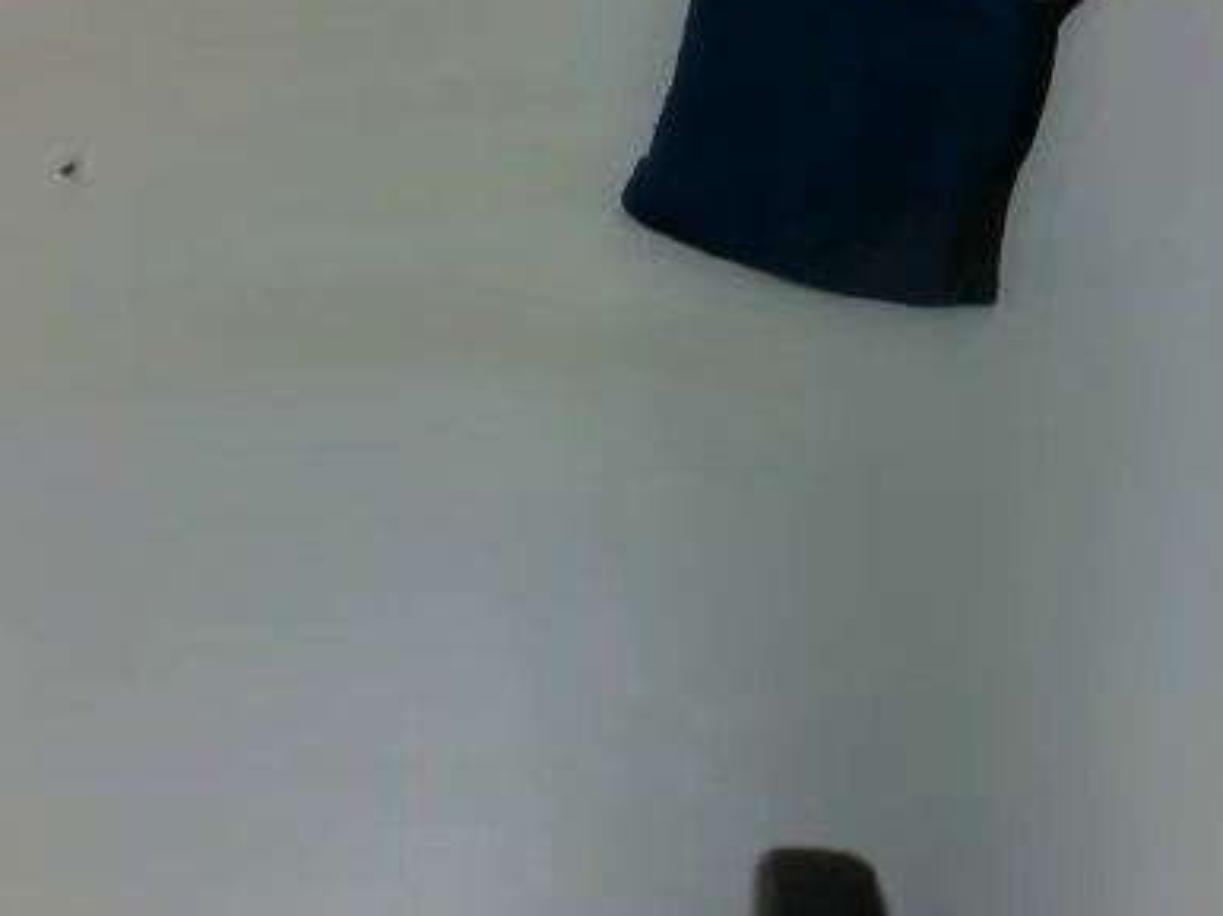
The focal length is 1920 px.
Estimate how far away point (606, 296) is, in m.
0.535
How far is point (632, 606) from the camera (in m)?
0.511
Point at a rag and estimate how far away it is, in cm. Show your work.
Pixel: (857, 83)
Opposite edges: (685, 19), (1040, 113)
Size in the image = sqrt((1040 - 685)^2 + (113 - 19)^2) = 367 px
True size: about 10.5 cm
Distance from the camera = focal length * true size / size in the image = 1920 * 10.5 / 367 = 54.9 cm
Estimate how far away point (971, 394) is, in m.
0.530
